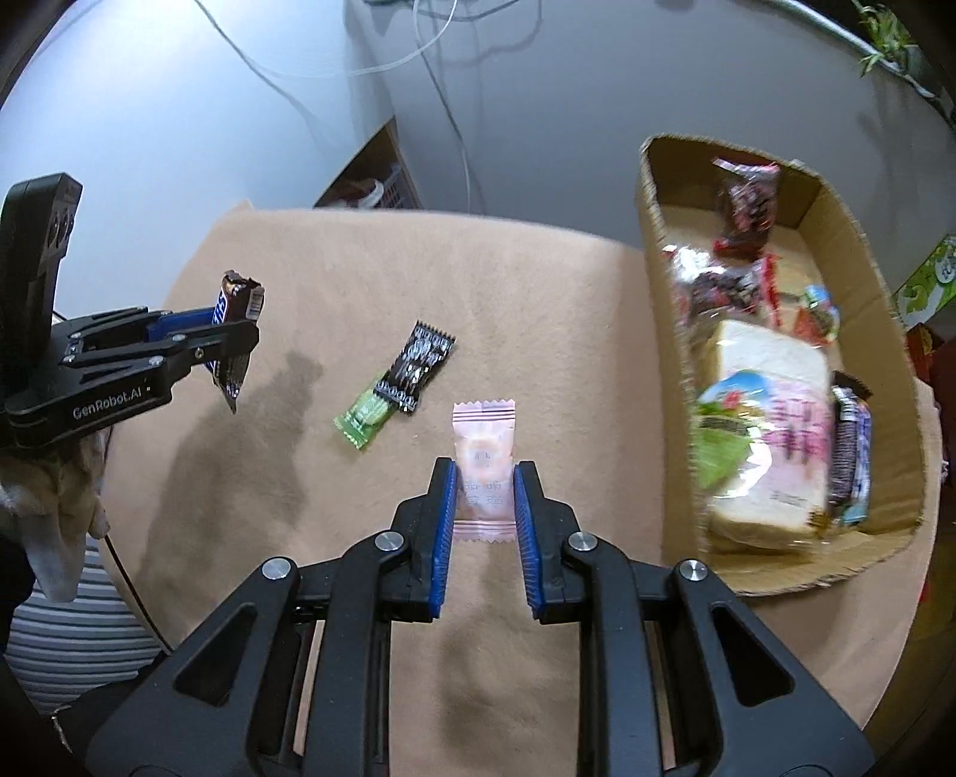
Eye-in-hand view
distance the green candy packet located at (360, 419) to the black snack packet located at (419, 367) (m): 0.046
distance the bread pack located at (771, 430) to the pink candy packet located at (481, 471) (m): 0.130
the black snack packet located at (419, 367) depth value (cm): 20.7
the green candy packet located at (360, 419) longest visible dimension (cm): 3.2
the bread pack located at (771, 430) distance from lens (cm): 12.6
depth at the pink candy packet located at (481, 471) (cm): 12.2
